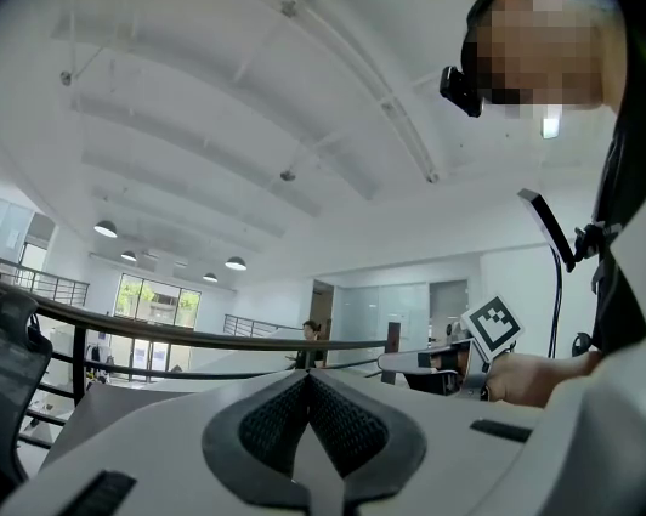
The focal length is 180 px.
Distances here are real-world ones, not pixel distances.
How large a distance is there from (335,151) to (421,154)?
1.30 m

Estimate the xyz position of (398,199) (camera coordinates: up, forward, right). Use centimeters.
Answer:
(106.7, 318.2, 136.9)

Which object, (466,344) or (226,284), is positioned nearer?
(466,344)

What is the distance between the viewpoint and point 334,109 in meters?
2.15

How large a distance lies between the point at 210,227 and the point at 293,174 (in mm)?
4225

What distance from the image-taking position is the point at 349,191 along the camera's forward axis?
3.73 metres

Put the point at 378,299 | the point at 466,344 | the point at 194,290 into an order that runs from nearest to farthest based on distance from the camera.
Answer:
1. the point at 466,344
2. the point at 378,299
3. the point at 194,290

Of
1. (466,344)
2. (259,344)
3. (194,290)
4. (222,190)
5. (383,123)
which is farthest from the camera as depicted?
(194,290)

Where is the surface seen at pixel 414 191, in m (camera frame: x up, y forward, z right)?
(1.185, 3.005, 1.599)

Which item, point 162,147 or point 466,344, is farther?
point 162,147

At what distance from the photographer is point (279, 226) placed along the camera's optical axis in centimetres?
533.4

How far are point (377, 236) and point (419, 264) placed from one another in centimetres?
91.4

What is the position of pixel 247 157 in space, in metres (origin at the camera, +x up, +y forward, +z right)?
(1.916, 3.083, -1.379)

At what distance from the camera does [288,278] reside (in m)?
4.69

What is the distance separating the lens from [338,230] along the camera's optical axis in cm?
400.5

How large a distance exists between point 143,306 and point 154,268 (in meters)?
1.51

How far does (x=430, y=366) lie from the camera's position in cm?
16.8

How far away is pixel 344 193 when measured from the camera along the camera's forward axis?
12.536ft

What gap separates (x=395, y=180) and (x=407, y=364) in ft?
11.77

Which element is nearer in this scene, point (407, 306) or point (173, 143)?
point (173, 143)

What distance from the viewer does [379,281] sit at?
191.20 inches

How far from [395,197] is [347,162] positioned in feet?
3.48

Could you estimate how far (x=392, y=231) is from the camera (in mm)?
3079
